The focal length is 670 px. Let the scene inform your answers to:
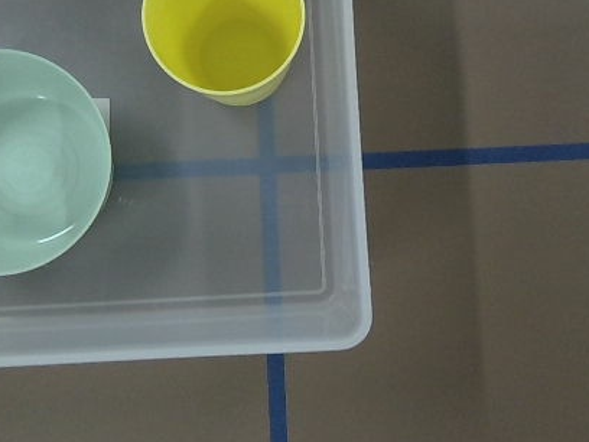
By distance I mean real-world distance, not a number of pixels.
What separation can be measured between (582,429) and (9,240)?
351mm

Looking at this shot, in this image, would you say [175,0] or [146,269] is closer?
[175,0]

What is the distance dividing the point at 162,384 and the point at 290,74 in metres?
0.197

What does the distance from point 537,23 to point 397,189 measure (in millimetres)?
131

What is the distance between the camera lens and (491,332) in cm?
39.4

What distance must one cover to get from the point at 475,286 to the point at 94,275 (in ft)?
0.734

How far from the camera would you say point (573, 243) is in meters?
0.395

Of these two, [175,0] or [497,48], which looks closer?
[175,0]

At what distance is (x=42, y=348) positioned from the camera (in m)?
0.313

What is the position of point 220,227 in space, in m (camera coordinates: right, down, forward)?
(-0.044, 0.004, 0.396)

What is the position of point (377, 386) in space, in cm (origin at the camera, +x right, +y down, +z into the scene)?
(4.8, 9.6, 39.3)

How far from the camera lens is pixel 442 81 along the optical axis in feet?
1.306

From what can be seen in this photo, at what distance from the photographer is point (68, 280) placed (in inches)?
15.58

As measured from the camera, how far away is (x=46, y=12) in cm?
40.0

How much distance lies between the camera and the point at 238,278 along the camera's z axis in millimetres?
395

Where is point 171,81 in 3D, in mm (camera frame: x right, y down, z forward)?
(-73, -83, 399)

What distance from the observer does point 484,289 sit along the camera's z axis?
395 millimetres

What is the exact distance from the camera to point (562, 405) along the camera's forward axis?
393mm

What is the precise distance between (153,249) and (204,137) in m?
0.072

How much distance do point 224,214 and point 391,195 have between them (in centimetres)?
10.0
